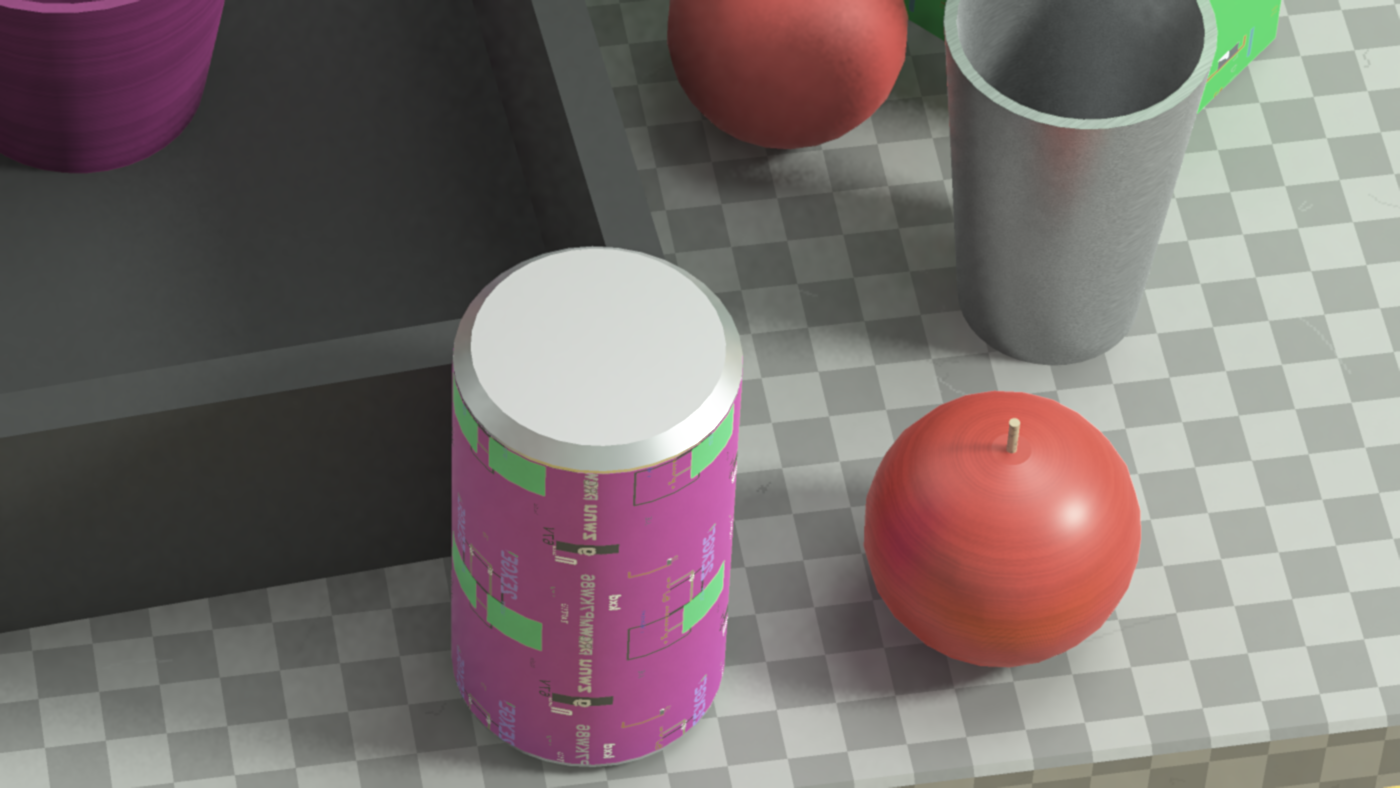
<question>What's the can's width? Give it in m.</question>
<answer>Roughly 0.07 metres.</answer>
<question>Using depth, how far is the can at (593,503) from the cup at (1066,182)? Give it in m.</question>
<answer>I'd say 0.17 metres.</answer>
